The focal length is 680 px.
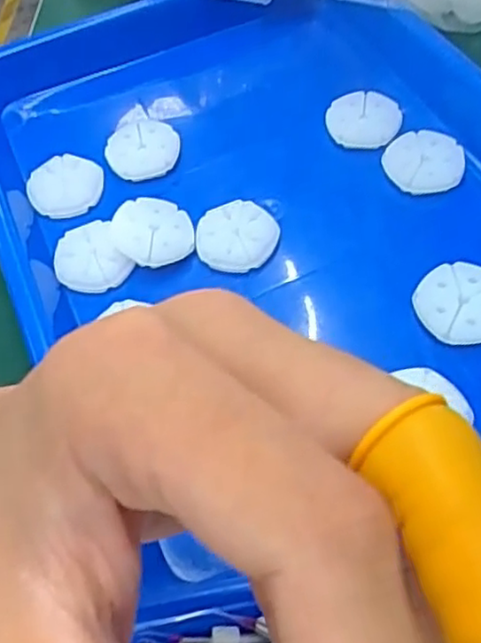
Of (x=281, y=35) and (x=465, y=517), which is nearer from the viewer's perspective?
(x=465, y=517)

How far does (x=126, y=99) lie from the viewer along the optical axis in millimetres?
423

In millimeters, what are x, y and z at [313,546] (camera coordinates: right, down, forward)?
(9, 28, 84)

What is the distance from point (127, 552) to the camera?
11.3 centimetres

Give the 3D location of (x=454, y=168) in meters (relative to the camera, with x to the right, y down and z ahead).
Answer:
(0.101, -0.072, 0.316)

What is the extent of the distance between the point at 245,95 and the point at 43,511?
0.38 meters

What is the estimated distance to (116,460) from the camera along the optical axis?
9.9cm

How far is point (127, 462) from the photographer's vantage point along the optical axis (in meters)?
0.10

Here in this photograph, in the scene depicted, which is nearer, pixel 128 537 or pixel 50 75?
pixel 128 537

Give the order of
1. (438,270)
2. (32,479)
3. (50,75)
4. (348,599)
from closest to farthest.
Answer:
1. (348,599)
2. (32,479)
3. (438,270)
4. (50,75)

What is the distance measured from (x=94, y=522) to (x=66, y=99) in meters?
0.35

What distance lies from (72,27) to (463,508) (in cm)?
37.0

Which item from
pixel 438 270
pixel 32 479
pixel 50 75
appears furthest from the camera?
pixel 50 75

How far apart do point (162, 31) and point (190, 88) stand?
43mm

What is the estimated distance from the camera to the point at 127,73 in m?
0.40

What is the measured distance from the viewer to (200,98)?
17.03 inches

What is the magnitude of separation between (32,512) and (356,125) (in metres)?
0.28

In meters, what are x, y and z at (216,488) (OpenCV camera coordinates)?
(-0.003, 0.022, 0.090)

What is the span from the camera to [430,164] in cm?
31.7

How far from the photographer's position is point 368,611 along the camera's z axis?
0.08 m

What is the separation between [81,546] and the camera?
0.11 meters

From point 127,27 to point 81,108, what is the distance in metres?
0.06

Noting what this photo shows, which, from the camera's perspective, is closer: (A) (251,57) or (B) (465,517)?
(B) (465,517)
